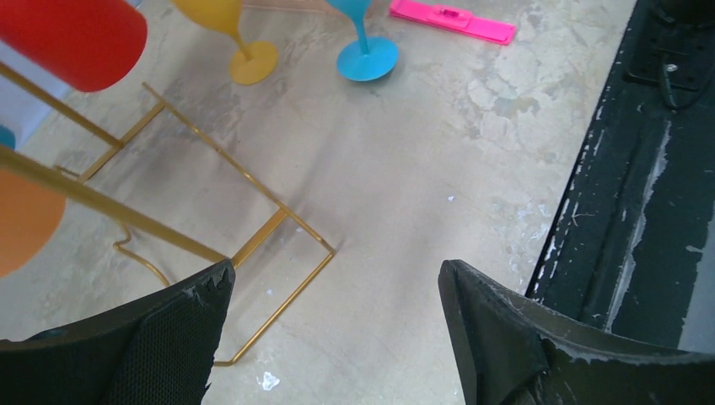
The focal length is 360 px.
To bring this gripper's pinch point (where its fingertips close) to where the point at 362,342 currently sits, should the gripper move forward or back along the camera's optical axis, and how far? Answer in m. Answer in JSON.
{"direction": "forward", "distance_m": 0.192}

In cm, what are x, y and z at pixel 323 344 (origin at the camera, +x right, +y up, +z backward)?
(-3.8, -13.3, -34.6)

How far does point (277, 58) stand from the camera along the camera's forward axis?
1.610 ft

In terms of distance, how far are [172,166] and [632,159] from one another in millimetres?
517

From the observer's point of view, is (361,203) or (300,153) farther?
(300,153)

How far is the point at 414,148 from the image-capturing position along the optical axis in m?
0.401

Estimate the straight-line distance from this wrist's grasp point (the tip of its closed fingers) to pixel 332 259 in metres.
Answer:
0.230

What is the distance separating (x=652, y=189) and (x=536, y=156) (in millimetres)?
103

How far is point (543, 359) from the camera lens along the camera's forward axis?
77mm

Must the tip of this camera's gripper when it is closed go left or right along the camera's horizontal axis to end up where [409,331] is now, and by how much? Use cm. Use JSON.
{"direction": "right", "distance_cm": 5.1}

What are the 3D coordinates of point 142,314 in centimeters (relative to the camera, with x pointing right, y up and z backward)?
(-5.4, -2.7, -8.9)

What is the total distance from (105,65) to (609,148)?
0.449m

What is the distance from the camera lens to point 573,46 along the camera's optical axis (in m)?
0.406

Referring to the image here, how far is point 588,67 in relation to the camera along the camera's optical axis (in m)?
0.394

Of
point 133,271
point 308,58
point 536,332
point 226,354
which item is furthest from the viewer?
point 308,58

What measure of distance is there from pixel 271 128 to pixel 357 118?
11.0cm

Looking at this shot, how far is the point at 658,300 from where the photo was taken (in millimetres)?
297

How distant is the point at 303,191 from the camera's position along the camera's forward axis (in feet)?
1.344

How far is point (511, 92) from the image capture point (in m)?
0.402

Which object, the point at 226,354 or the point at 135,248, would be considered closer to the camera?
the point at 226,354

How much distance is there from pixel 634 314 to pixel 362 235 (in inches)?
9.69

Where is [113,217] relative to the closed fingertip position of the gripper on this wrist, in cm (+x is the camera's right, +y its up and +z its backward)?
(-14.4, 1.8, -6.9)

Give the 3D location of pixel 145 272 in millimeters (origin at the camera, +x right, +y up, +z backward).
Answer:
(-251, -77, -414)

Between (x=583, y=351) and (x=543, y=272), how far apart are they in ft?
0.965

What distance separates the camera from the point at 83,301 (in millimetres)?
418

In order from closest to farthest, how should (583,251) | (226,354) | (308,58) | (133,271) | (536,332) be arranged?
(536,332)
(583,251)
(226,354)
(133,271)
(308,58)
